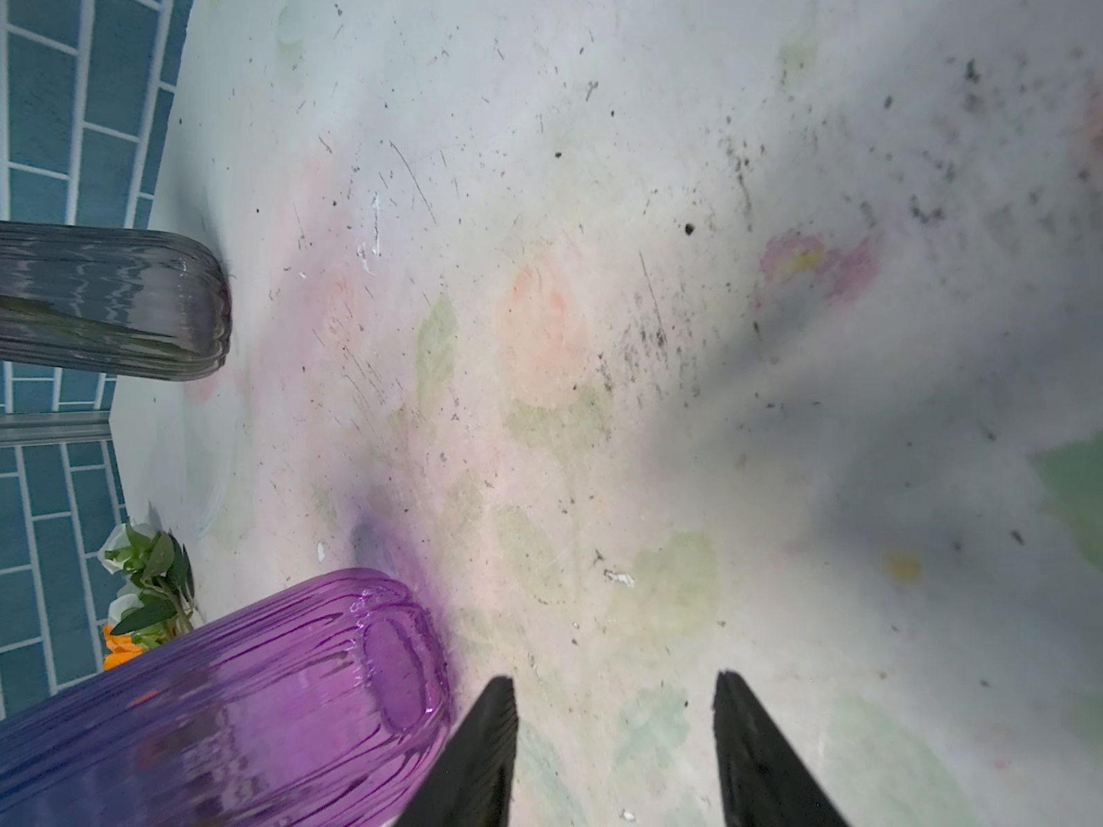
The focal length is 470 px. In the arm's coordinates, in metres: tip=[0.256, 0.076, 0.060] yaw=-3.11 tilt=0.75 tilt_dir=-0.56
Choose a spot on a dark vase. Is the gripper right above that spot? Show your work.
Dark vase: at (66, 297)
Going straight down, the gripper lands at: (714, 601)
Offset right in the picture: about -0.419 m
Offset up in the picture: about 0.111 m
Picture right, in the arm's axes = (cos(yaw), sin(yaw)) = (cos(-3.11), sin(-3.11)) = (-1.000, -0.032)
Picture up, in the arm's axes = (-sin(yaw), cos(yaw)) = (0.032, -1.000)
Move = offset right * picture right + offset up * picture up = -0.419 * (-1.000, -0.032) + 0.111 * (0.032, -1.000) = (0.423, -0.098) m
Target = tip + move = (0.256, 0.076) + (0.423, -0.098) = (0.679, -0.022) m
Distance to move = sqrt(0.423^2 + (-0.098)^2) = 0.434 m
Lined up (within 0.02 m)? 0.434 >= 0.02, so no
